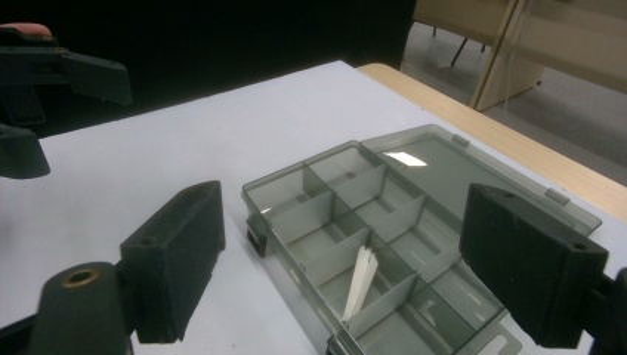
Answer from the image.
Prompt: which is deeper the strip at <361, 284> or the spot at <482, 46>
A. the strip at <361, 284> B. the spot at <482, 46>
Response: B.

Prompt: Could you estimate how far the spot at <175, 122> is from the camera?
A. 100 mm B. 427 mm C. 207 mm D. 49 mm
Response: B.

Prompt: Which is at less depth: the spot at <175, 18> or the spot at <468, 95>?
A. the spot at <468, 95> B. the spot at <175, 18>
Response: B.

Prompt: Ranking the spot at <71, 62> and the spot at <413, 37> by distance from the camera, which comes out farther?
A. the spot at <71, 62> B. the spot at <413, 37>
Response: B.

Prompt: How far from the spot at <413, 37> is the spot at <482, 46>?
A. 782 mm B. 512 mm C. 1193 mm D. 1821 mm
Response: B.

Prompt: How far back from the lens is the spot at <624, 145>?
A. 1488 mm B. 1037 mm
Response: A.

